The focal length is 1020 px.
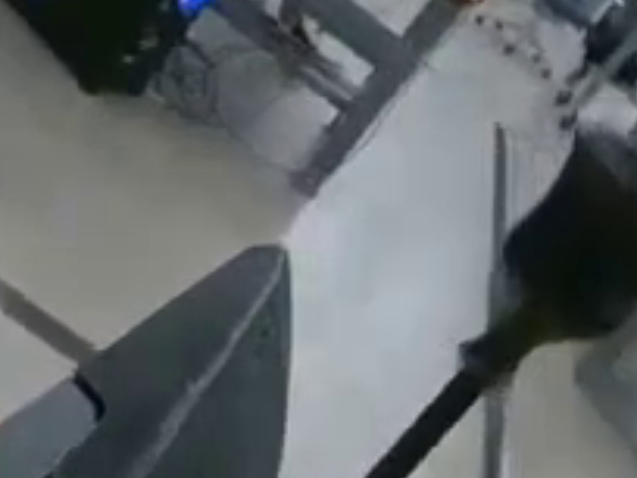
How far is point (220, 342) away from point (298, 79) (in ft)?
10.864

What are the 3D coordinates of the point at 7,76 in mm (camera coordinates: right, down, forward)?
(-778, -415, 2582)

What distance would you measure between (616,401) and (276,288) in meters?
3.619

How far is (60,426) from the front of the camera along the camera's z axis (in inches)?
2.74

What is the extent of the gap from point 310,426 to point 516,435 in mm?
830

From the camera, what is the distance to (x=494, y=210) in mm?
4210

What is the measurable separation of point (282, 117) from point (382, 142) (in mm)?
674

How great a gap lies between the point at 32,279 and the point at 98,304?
5.73 inches

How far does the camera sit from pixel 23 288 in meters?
2.045

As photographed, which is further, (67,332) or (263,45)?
(263,45)

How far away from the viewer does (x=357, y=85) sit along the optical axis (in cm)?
326.9

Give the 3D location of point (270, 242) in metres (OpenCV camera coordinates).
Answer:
(-0.126, 0.000, 2.820)

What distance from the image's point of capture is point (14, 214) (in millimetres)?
2185

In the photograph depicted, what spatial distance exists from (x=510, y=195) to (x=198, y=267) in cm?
240.8

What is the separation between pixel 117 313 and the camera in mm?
2172

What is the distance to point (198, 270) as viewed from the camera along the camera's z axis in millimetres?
2488

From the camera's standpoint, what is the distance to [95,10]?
274.3cm

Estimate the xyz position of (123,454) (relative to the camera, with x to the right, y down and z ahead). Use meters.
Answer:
(-0.012, 0.013, 0.066)

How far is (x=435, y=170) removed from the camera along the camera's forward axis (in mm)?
4146
